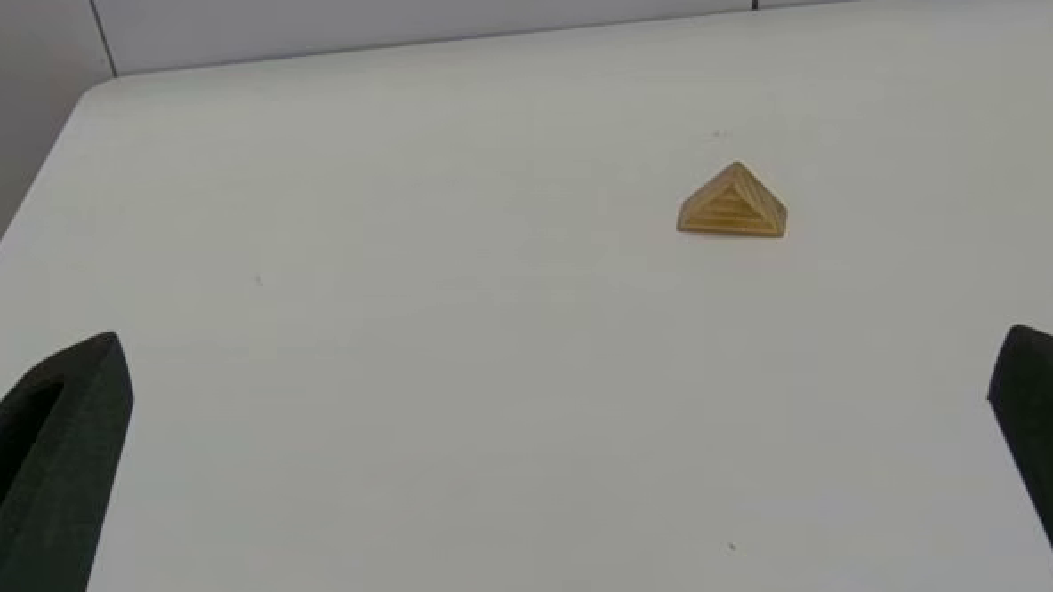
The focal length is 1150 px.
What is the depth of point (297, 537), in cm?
40.1
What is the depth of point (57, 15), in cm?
69.6
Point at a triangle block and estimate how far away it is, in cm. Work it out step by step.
Pixel: (733, 207)
Edges: (690, 195), (779, 201)
Span in the image = sqrt((779 - 690)**2 + (201 - 195)**2) = 89 px
True span ~ 4.0 cm
Depth = focal length * true span / span in the image = 1150 * 4.0 / 89 = 51.7 cm
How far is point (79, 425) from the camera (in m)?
0.103
